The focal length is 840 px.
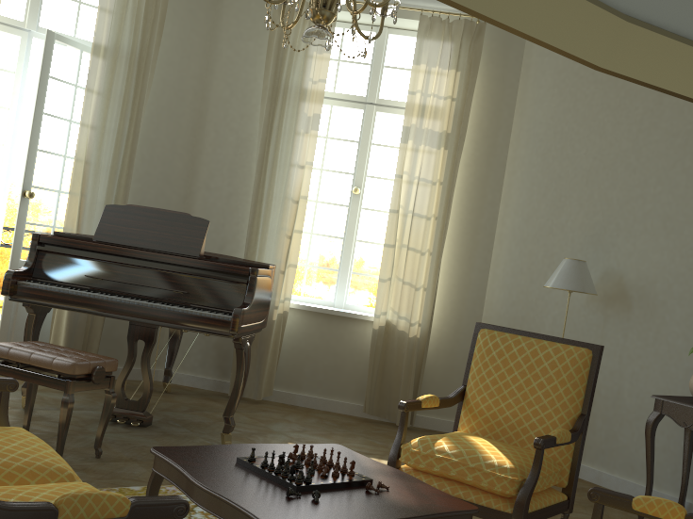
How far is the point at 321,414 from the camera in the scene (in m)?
6.90

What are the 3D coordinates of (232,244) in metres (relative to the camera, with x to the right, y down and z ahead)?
(-0.98, -0.13, 7.27)

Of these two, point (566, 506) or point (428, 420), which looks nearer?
point (566, 506)

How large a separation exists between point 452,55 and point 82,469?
14.2ft

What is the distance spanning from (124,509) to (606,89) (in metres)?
5.36

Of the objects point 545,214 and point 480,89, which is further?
point 480,89

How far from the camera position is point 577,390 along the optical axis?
12.5 feet

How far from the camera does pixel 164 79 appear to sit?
712 cm

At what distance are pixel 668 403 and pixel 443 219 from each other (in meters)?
2.55

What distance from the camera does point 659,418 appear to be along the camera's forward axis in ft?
16.4

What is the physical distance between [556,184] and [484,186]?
69cm

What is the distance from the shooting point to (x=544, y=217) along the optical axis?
21.5 feet

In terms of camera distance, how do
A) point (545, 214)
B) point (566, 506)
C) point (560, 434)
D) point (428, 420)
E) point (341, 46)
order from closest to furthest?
1. point (560, 434)
2. point (566, 506)
3. point (545, 214)
4. point (428, 420)
5. point (341, 46)

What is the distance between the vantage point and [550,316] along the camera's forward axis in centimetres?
639

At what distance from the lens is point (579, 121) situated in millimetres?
6398

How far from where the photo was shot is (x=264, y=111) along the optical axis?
23.1 ft

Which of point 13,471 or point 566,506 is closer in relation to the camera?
point 13,471

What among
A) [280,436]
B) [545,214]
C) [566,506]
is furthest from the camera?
[545,214]

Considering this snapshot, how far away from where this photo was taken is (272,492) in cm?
279

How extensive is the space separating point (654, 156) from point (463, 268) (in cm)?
185

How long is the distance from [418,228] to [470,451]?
347 centimetres

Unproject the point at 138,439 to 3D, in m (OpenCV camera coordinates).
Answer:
(-1.28, 1.11, 5.21)

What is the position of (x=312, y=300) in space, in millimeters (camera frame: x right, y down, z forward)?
(-301, 361, 7465)
